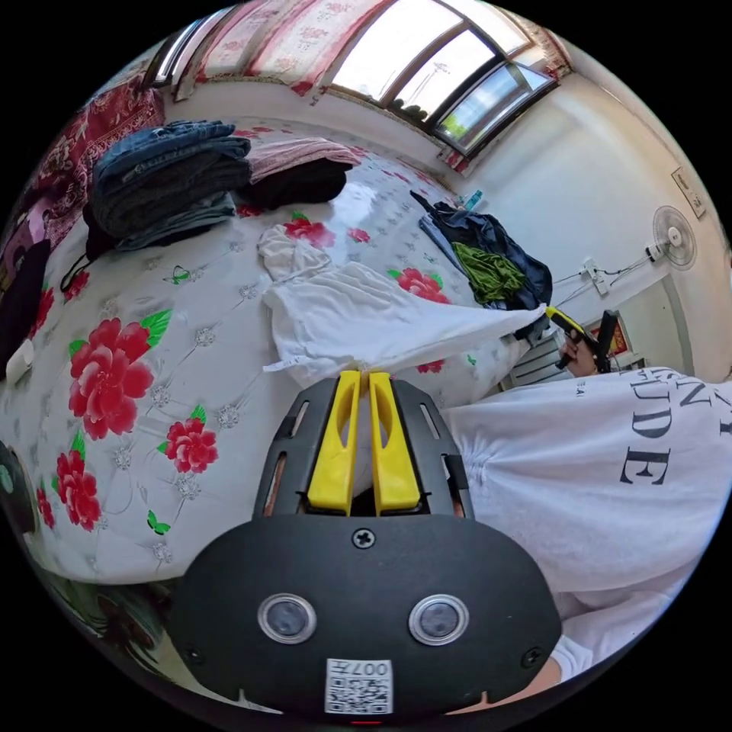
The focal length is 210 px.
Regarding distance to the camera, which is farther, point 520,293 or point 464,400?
point 520,293

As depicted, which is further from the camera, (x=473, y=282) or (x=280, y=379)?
(x=473, y=282)

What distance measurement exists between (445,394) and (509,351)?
0.533 metres

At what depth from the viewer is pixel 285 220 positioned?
1.574 feet

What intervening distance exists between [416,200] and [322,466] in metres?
1.446

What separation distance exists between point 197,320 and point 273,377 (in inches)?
6.94

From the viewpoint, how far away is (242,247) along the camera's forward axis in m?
0.390

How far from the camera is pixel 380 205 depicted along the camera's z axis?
764 millimetres

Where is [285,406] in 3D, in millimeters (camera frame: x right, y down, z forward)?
(-134, 55, 330)

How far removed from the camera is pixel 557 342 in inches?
60.53

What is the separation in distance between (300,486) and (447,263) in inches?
38.03

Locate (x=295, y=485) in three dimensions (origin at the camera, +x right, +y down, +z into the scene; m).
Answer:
(-0.024, 0.038, 0.063)

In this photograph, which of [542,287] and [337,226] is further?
[542,287]

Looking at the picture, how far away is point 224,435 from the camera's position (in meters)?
0.268

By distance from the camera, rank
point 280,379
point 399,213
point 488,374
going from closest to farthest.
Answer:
point 280,379 → point 488,374 → point 399,213

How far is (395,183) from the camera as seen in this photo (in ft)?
3.331

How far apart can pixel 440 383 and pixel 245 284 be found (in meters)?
0.487

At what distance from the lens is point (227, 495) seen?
235mm

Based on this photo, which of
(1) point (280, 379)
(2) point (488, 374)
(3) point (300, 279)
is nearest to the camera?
(1) point (280, 379)

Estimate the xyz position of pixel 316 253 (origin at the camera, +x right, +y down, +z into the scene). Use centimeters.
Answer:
(-12.2, -27.5, 44.7)

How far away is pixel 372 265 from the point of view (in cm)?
56.1

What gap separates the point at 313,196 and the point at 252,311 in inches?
18.90

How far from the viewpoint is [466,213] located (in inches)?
38.93
